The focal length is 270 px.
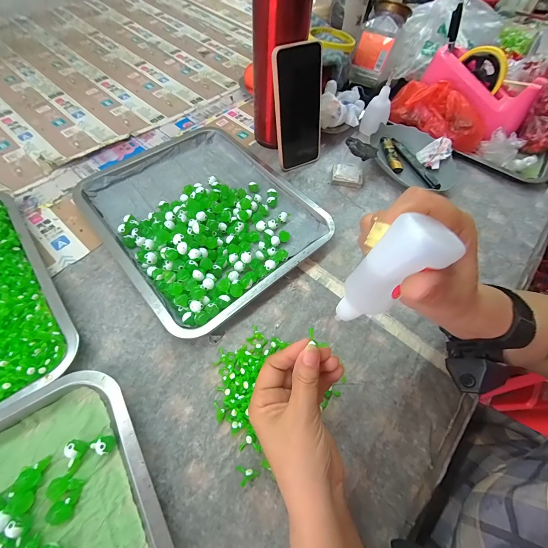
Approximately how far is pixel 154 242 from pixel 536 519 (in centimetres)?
42.8

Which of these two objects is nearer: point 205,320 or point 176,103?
point 205,320

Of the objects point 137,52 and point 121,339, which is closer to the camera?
point 121,339

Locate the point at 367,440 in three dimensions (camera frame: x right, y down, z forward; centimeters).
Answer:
(9.3, 16.5, 27.0)

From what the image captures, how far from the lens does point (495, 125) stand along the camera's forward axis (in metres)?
0.473

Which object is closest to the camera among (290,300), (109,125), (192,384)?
(192,384)

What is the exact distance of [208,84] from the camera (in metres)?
0.578

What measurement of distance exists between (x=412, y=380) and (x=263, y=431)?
187 millimetres

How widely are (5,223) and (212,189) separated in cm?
27.0

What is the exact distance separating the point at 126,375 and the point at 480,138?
652 millimetres

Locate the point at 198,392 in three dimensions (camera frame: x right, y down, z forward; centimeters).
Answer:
(-7.9, 12.5, 28.5)

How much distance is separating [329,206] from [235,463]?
353 mm

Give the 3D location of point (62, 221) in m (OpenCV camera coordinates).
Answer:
(-0.301, -0.075, 0.385)

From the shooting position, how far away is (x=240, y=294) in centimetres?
32.2

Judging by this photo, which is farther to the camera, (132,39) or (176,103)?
(132,39)

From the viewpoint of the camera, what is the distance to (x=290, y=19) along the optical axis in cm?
34.4

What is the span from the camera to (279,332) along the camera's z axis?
0.321m

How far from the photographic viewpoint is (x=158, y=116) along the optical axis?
0.519m

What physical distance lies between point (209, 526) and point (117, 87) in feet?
2.395

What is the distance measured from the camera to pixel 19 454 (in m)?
0.248

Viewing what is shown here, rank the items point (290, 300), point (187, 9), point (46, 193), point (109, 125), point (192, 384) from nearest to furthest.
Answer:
point (192, 384) → point (290, 300) → point (46, 193) → point (109, 125) → point (187, 9)

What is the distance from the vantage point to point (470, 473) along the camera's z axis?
0.315 metres

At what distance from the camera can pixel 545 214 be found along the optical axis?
0.436 metres
